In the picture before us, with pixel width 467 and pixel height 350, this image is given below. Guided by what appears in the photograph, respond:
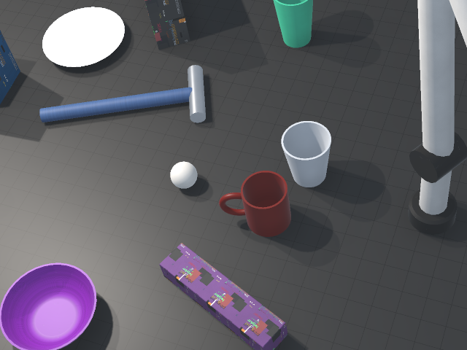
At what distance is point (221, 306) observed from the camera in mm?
1136

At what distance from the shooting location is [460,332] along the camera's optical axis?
3.634ft

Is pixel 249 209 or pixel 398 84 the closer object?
pixel 249 209

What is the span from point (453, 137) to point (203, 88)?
0.49 metres

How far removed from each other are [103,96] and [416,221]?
598 mm

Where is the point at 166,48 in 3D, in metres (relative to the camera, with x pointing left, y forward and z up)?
(0.124, 1.505, 0.232)

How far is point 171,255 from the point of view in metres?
1.20

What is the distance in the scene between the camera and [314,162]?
1.21m

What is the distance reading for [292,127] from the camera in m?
1.25

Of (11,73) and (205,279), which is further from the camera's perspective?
(11,73)

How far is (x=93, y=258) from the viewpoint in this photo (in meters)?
1.26

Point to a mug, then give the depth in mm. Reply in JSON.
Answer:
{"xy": [262, 195], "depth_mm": 1262}

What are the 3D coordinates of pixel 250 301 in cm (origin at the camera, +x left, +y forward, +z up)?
(-2.4, 113.5, -17.5)

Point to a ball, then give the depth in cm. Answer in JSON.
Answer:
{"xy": [183, 175], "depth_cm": 127.9}

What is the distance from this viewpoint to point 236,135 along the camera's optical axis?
1.36 metres

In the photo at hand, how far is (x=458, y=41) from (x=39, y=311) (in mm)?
830

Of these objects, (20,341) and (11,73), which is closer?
(20,341)

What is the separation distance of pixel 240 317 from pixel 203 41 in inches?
23.08

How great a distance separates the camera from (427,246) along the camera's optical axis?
119.2 centimetres
